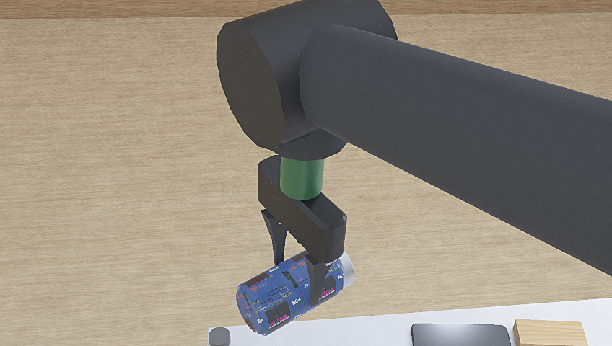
Query: What is the depth value of pixel <448, 169> in cm?
Result: 40.3
Query: Check whether the distance from the camera to the jar @ <287, 292> exceeds 52 cm. Reply YES or NO.
Result: YES
Query: Please tell me the depth of pixel <354, 184> as seen from the camera. [cm]
Result: 242.9
Query: What distance is pixel <505, 344> from the camera at in cm?
Result: 108.1
Query: Estimate the distance from the camera to pixel <100, 169>. [cm]
Result: 249.2
Query: For pixel <494, 335> and pixel <405, 267>, which is farther from the camera?
Result: pixel <405, 267>
Query: If you stretched a string from pixel <354, 184> straight to the jar @ <287, 292>, how long would it be in cm?
Result: 169.9
